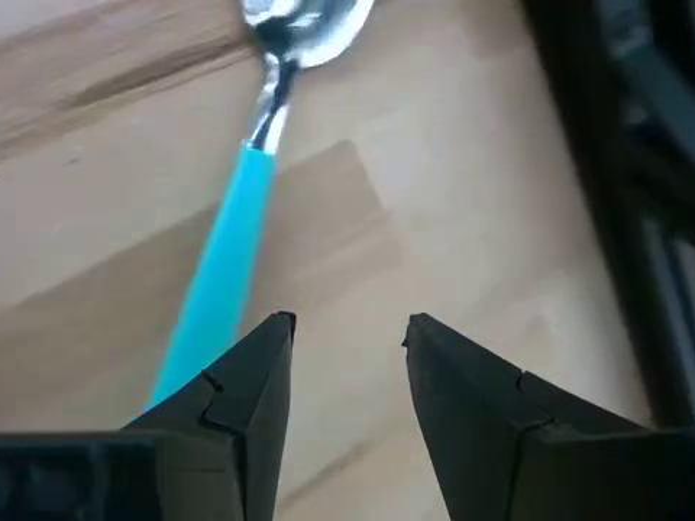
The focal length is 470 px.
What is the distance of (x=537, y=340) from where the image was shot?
19.3cm

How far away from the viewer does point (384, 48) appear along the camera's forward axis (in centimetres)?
15.2

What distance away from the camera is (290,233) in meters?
0.145

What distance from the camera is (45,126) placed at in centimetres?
11.5

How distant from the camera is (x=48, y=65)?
0.114m

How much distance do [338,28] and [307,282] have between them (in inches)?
3.05

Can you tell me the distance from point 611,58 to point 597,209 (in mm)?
57

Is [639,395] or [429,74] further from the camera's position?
[639,395]

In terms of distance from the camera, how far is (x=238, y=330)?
0.141 meters

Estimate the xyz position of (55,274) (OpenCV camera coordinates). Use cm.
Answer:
(-7.7, 0.4, 12.0)

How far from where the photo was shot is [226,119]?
0.437ft

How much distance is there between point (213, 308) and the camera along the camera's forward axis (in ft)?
0.434

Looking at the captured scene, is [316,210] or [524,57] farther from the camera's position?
[524,57]

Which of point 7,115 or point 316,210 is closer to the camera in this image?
point 7,115

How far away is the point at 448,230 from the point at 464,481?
0.103 metres

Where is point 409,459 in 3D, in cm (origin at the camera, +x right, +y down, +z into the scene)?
(2.2, 7.3, 17.4)

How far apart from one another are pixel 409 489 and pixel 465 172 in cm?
11.7
